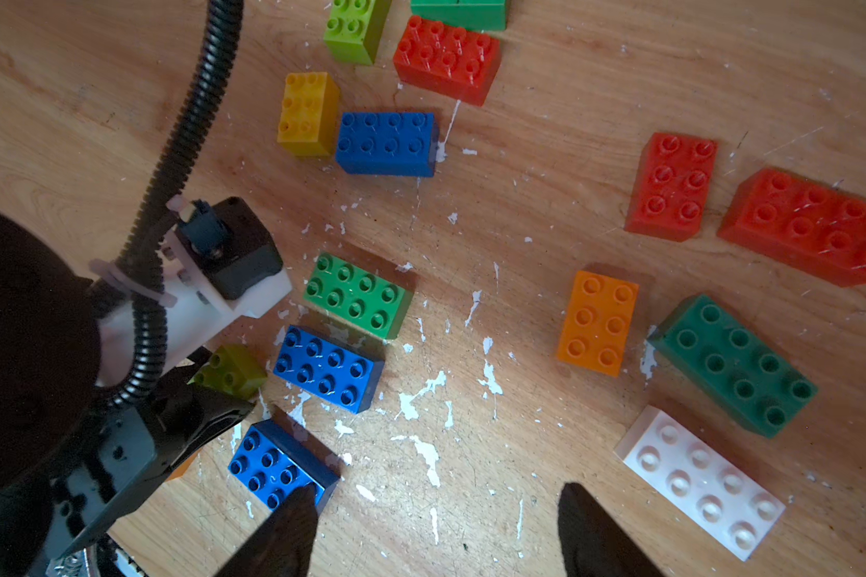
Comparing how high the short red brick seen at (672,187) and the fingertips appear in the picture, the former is higher.
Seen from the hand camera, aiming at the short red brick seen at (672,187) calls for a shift up.
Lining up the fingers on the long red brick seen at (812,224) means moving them 0.179 metres right and 0.045 metres up.
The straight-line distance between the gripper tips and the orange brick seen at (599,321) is 0.133 metres.
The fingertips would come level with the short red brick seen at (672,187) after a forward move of 0.135 metres.
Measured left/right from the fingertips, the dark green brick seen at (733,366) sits 0.143 metres right.
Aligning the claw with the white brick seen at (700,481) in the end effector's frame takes 0.126 metres right and 0.059 metres down.
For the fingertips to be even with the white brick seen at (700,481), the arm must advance 0.055 metres.
